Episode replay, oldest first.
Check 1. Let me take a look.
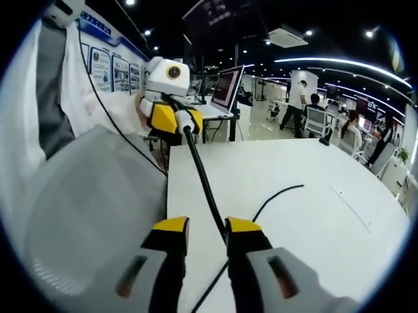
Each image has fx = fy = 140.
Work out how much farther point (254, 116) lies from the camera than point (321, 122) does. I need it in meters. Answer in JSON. {"result_m": 2.67}
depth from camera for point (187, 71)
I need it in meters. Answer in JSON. {"result_m": 0.22}
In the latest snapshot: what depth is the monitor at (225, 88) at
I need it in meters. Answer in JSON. {"result_m": 0.66}
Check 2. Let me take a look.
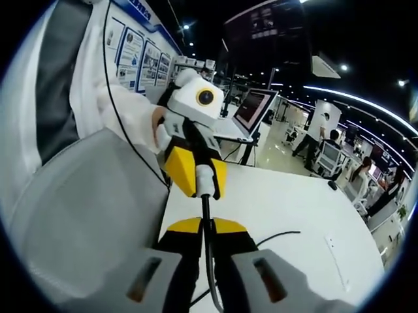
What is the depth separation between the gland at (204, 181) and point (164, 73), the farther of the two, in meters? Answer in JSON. {"result_m": 3.00}
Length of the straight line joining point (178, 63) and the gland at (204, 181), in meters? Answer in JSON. {"result_m": 4.53}
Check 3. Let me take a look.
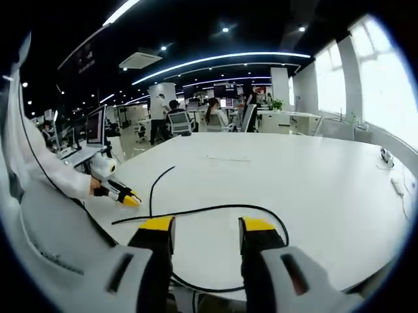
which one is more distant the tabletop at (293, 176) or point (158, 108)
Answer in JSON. {"result": "point (158, 108)"}
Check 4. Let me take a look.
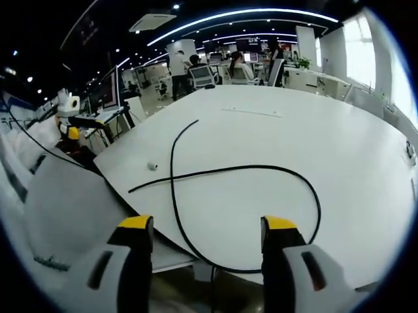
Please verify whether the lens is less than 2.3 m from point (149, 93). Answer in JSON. {"result": false}
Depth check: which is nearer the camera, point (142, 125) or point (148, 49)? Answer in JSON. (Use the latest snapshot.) {"result": "point (142, 125)"}
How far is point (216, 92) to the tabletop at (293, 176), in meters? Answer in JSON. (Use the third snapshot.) {"result_m": 3.30}
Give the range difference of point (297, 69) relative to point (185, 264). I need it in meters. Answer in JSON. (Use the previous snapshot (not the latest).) {"result_m": 3.81}
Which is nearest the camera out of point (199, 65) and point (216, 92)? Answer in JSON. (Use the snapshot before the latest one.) {"result": "point (216, 92)"}
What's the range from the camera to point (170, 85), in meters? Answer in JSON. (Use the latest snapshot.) {"result_m": 3.70}
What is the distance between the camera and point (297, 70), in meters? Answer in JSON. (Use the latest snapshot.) {"result_m": 1.96}
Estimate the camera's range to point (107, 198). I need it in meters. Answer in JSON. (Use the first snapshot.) {"result_m": 0.18}
